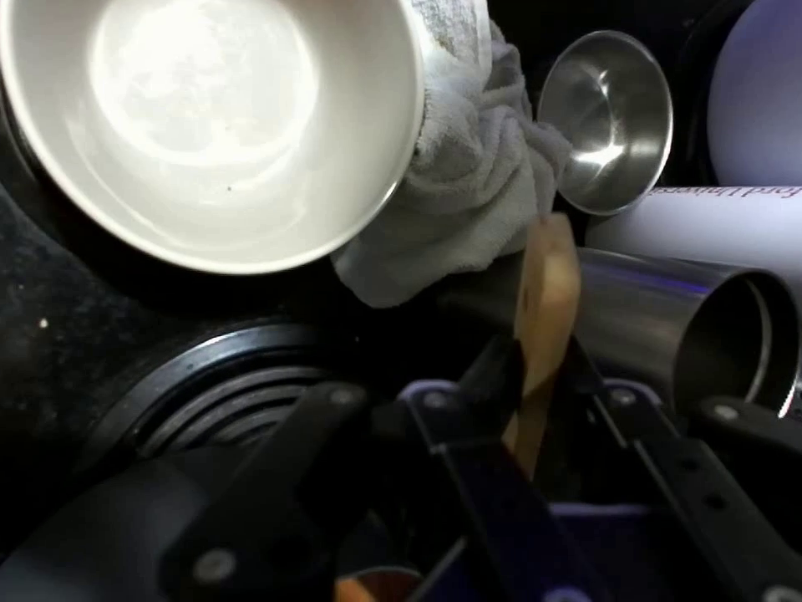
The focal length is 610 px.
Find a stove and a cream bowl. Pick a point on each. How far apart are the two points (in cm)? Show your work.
Stove: pixel (78, 358), depth ≈ 30.8 cm
Cream bowl: pixel (219, 114), depth ≈ 30.0 cm
Offset across the image ≈ 14.1 cm
Depth offset = 30.8 - 30.0 = 0.8 cm
Distance = √(offset across the image² + depth offset²) = √(14.1² + 0.8²) = 14.1 cm
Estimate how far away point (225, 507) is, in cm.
9.3
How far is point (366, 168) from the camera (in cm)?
28.6
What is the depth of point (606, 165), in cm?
43.2
